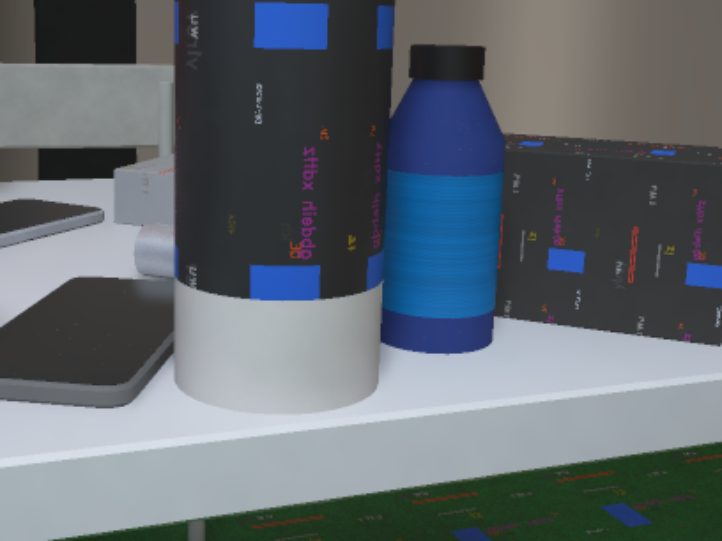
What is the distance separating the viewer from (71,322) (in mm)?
428

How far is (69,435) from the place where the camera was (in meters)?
0.336

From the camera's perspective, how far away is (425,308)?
1.420ft

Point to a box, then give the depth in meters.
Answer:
(618,236), 0.468 meters

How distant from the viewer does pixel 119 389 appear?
35.9 cm

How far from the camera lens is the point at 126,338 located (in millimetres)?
411

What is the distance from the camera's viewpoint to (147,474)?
33.6cm

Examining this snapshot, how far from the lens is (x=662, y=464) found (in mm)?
2416

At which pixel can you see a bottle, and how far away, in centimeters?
[443,205], 42.2 centimeters

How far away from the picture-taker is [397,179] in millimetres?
428

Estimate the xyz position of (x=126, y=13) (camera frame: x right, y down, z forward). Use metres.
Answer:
(-0.616, -0.676, 2.755)

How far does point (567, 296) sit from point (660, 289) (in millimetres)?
39

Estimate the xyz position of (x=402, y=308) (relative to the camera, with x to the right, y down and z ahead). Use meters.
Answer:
(0.016, 0.015, 0.437)

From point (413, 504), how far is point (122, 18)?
1.470 m

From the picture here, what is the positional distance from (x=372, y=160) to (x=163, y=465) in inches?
4.79
